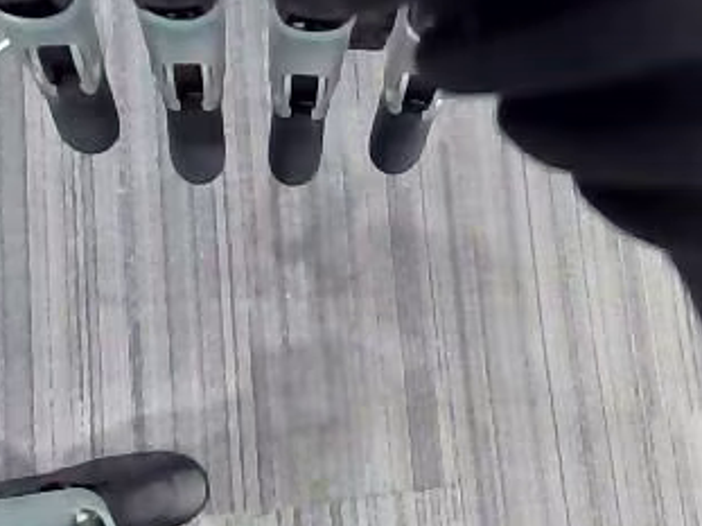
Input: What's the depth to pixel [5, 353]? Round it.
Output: About 0.55 m from the camera.
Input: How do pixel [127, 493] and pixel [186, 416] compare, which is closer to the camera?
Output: Pixel [127, 493] is nearer.
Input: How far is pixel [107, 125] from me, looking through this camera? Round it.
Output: 0.17 m.
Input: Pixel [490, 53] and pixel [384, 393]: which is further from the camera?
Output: It's pixel [384, 393].
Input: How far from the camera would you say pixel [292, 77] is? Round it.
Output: That's 0.16 m.
